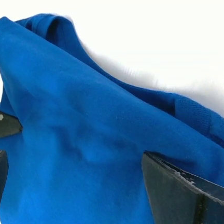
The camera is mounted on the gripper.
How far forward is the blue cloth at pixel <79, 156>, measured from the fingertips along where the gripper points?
Approx. 1.6 cm.

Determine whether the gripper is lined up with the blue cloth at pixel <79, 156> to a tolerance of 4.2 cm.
Yes

